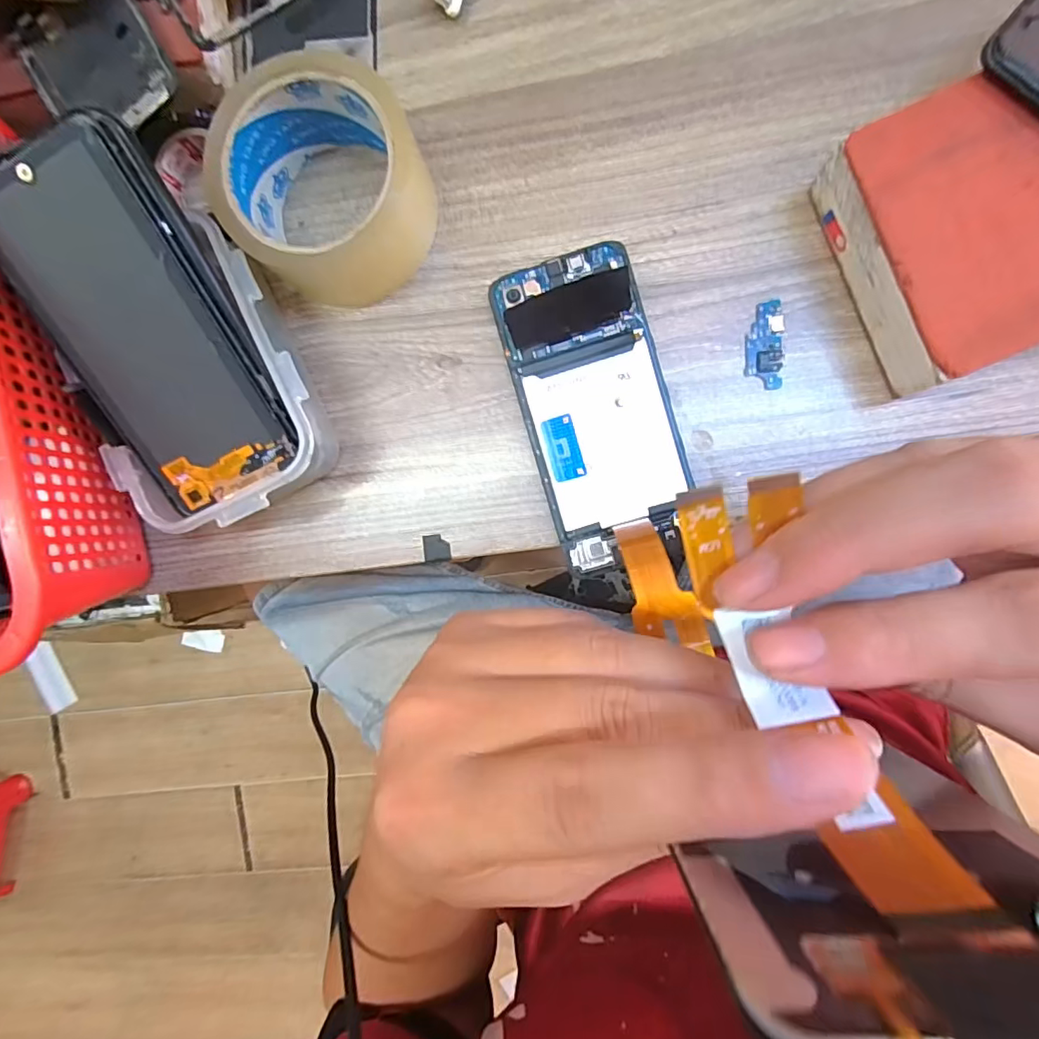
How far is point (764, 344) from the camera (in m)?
0.269
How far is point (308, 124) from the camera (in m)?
0.242
